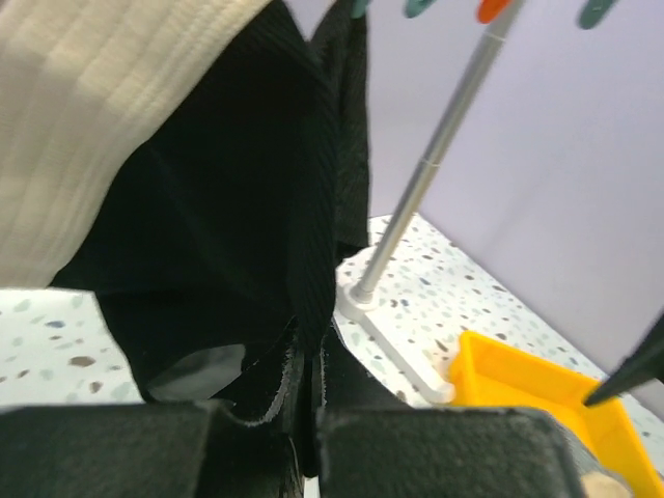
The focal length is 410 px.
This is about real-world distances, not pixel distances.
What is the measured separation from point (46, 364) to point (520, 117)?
81.4cm

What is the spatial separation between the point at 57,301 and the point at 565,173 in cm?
79.3

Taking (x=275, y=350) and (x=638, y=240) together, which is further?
(x=638, y=240)

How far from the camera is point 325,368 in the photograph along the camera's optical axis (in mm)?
92

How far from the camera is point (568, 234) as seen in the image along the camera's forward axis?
73.0cm

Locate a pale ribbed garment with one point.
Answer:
(104,125)

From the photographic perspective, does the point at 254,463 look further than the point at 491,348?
No

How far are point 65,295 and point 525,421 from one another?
1.726ft

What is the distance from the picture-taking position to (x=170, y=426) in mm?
33

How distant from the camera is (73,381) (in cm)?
38.2

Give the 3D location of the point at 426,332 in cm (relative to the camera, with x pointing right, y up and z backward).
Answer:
(13.7, -12.4, -62.7)

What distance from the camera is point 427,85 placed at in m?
0.686

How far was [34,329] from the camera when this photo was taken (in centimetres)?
40.7

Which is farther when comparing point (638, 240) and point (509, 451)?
point (638, 240)

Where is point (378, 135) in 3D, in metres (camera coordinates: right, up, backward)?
(0.068, 0.200, -0.691)

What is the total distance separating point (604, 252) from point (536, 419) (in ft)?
2.611

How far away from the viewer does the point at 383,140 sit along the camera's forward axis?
0.709m

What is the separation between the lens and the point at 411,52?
24.05 inches
